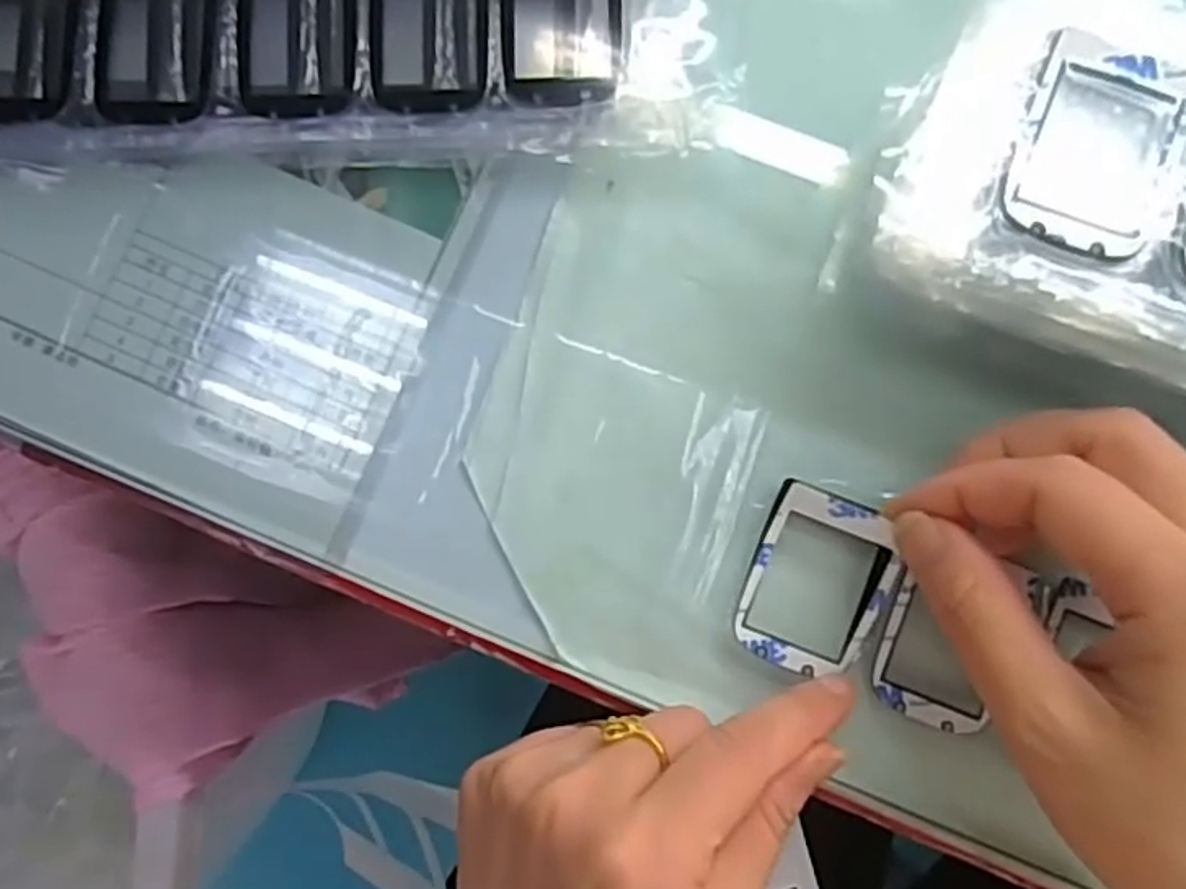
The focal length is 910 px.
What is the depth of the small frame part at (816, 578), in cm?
25.4
